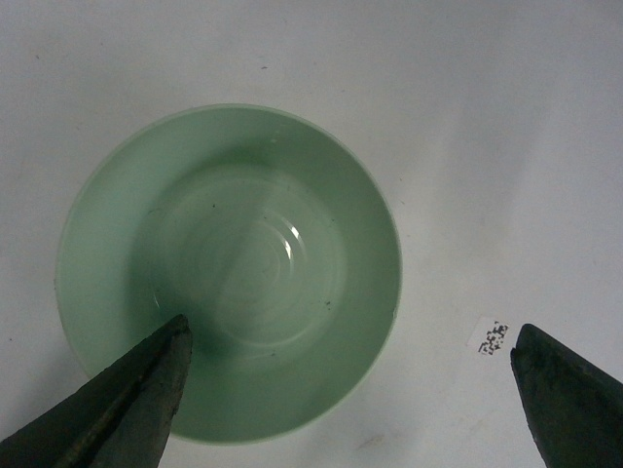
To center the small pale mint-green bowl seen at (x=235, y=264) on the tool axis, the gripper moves 49 millimetres to the left and 28 millimetres down.
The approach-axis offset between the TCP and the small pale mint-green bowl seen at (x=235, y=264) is 73 millimetres.
